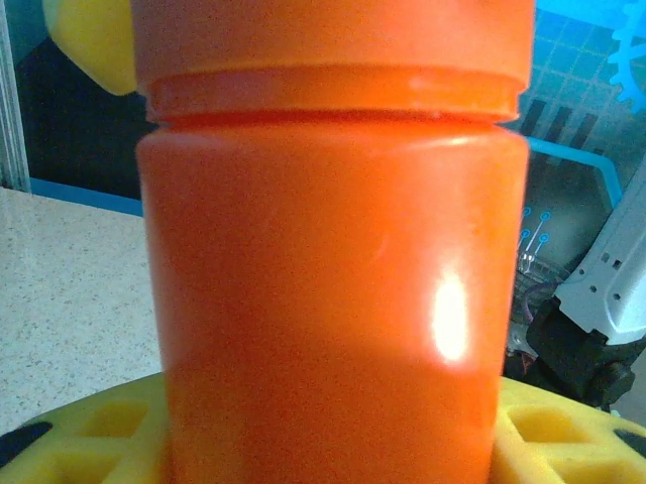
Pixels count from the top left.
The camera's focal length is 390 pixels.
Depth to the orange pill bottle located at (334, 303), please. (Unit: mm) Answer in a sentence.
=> The range from the camera to the orange pill bottle located at (334, 303) is 47 millimetres.
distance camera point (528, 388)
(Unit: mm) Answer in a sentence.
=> Point (528, 388) is at a depth of 74 millimetres.
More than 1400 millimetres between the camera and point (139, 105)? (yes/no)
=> No
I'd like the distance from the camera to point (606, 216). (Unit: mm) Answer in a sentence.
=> In this image, the depth of point (606, 216) is roughly 659 millimetres.
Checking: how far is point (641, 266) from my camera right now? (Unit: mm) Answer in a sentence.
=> In camera coordinates, point (641, 266) has a depth of 303 millimetres.
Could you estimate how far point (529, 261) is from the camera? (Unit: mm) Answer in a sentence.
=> The estimated depth of point (529, 261) from the camera is 702 millimetres.
